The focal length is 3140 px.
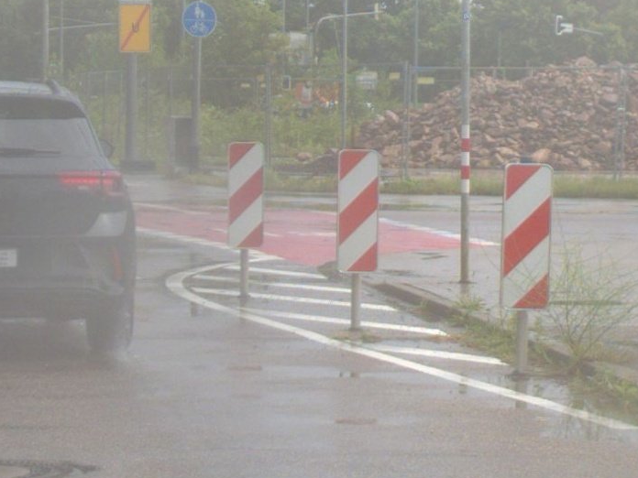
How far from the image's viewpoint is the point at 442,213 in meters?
19.4

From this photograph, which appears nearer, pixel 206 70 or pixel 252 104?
pixel 252 104

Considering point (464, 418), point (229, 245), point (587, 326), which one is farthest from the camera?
point (229, 245)

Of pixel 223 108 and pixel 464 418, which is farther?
pixel 223 108

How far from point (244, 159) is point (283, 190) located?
36 centimetres

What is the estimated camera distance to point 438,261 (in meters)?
19.4

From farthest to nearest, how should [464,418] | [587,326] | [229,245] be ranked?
[229,245] → [587,326] → [464,418]

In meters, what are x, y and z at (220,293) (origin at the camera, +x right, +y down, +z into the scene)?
(-0.71, 0.39, 22.58)

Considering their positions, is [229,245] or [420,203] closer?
[420,203]

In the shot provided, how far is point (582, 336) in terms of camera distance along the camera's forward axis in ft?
63.4

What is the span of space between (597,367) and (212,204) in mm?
3818

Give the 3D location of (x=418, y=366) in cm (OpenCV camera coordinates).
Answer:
(61, 78, 1938)

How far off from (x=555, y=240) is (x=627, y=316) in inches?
118

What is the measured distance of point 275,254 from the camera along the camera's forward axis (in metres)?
19.4

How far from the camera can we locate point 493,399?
1629 cm

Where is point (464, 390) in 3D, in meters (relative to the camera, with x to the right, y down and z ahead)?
(0.89, 0.92, 19.36)

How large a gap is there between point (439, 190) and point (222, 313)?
11.8 ft

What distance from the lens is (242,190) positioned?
22.5 m

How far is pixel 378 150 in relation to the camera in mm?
19428

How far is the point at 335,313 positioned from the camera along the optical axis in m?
19.5

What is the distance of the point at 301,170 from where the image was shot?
22.6 metres

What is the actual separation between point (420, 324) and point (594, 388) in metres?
3.44

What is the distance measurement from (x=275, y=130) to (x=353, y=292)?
1.11 m
